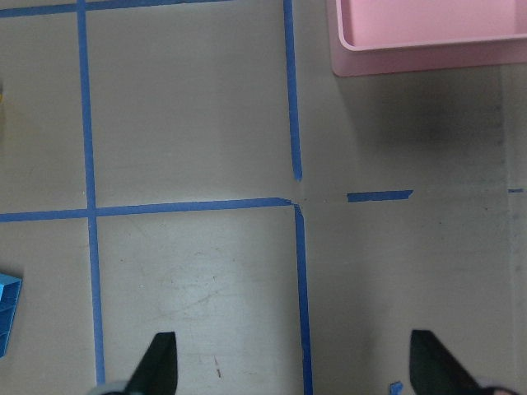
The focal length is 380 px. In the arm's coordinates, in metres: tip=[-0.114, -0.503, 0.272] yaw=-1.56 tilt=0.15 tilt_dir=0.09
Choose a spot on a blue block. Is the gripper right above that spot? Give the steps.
Blue block: pixel (10, 284)
Spot straight below the gripper: (282, 257)
Error right in the image ≈ -0.313 m
Error up in the image ≈ -0.023 m
Image right, in the arm's axes = (cos(yaw), sin(yaw)) = (cos(-1.56), sin(-1.56)) = (0.011, -1.000)
Image up, in the arm's axes = (-sin(yaw), cos(yaw)) = (1.000, 0.011)
Move = error right × image right + error up × image up = -0.313 × (0.011, -1.000) + (-0.023) × (1.000, 0.011) = (-0.026, 0.313) m
Goal = tip + move = (-0.114, -0.503) + (-0.026, 0.313) = (-0.140, -0.190) m
Length of the move = √((-0.026)² + 0.313²) = 0.314 m
Lined up (within 0.02 m)? 0.314 ≥ 0.02, so no
